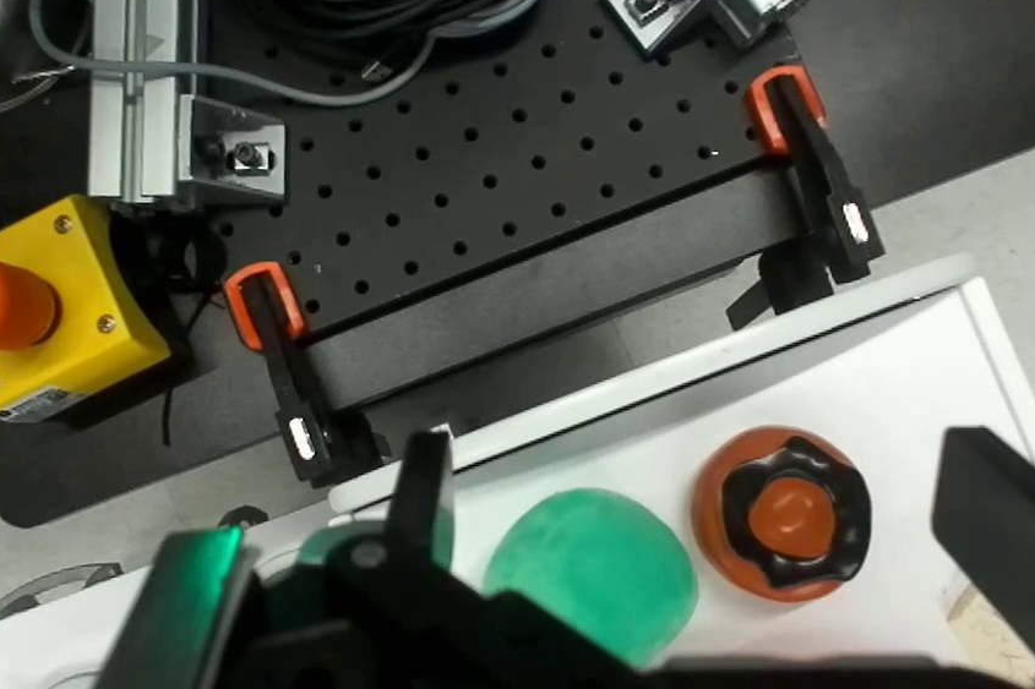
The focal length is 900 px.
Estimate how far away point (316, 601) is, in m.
0.11
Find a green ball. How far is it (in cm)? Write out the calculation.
Pixel: (592, 568)
Edges: (513, 524), (692, 612)
Apparent span = √((692 − 513)² + (612 − 524)²) = 199 px
Actual span ≈ 6.2 cm
Depth = focal length × actual span / apparent span = 900 × 6.2 / 199 = 28.0 cm
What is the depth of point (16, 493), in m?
0.44
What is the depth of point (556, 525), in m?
0.28
